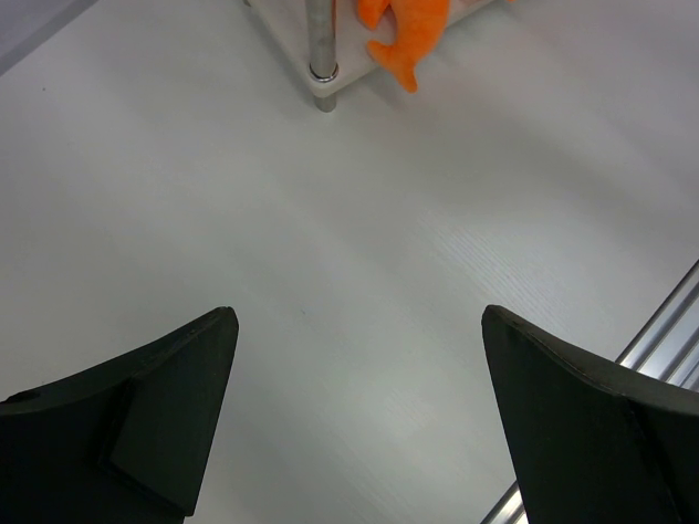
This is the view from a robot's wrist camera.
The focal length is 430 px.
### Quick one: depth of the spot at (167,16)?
49.9 centimetres

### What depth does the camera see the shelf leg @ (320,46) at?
37.6 centimetres

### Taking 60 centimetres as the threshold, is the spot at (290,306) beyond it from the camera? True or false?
False

